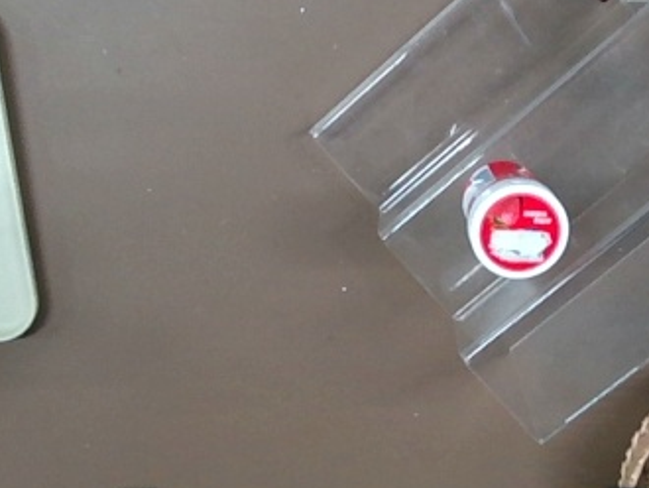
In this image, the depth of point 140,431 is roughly 66.4 cm.
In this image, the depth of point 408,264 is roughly 59.0 cm.
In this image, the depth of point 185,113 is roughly 58.5 cm.
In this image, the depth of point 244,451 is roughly 65.8 cm.
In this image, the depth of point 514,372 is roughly 59.5 cm.
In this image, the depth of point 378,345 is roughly 62.1 cm.
